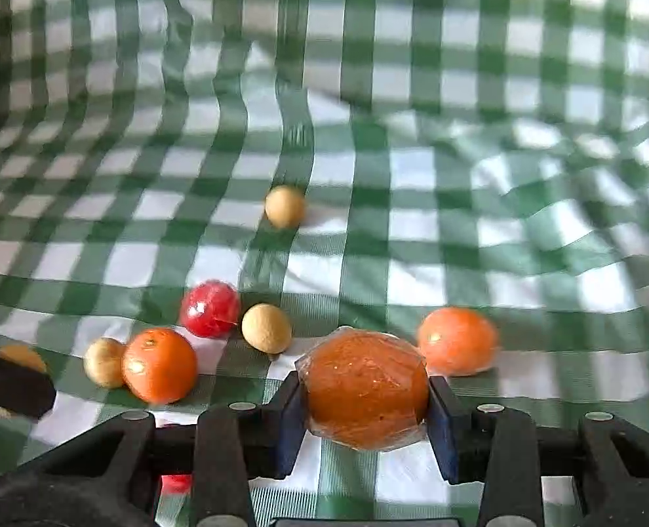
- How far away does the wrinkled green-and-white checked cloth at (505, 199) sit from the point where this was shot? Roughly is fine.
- Somewhere near 33 centimetres.
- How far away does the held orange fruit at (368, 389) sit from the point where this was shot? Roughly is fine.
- Somewhere near 12 centimetres.
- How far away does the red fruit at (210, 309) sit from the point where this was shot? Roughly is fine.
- Somewhere near 25 centimetres.
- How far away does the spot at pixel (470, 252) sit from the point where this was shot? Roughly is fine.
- Somewhere near 29 centimetres.
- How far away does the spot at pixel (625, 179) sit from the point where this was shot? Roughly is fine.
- Somewhere near 33 centimetres.
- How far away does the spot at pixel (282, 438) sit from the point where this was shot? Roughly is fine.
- Somewhere near 10 centimetres.
